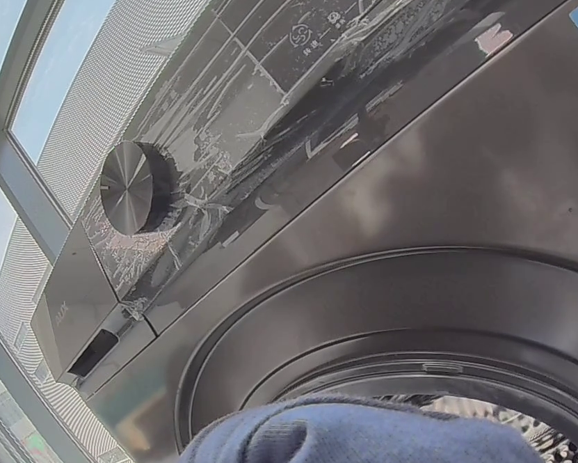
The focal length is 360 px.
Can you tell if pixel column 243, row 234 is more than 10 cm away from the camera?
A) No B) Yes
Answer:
B
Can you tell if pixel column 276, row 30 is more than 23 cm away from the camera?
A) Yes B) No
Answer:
B
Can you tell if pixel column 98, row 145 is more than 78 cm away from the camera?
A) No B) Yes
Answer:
B
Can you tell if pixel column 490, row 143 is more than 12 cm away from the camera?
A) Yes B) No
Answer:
A
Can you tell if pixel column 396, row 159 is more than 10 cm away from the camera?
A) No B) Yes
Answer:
B
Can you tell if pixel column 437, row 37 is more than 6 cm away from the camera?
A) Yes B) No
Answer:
A
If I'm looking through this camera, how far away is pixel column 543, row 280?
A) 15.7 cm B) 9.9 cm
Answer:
A
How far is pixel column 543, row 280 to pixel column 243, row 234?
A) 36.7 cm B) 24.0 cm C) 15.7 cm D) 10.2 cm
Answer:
C
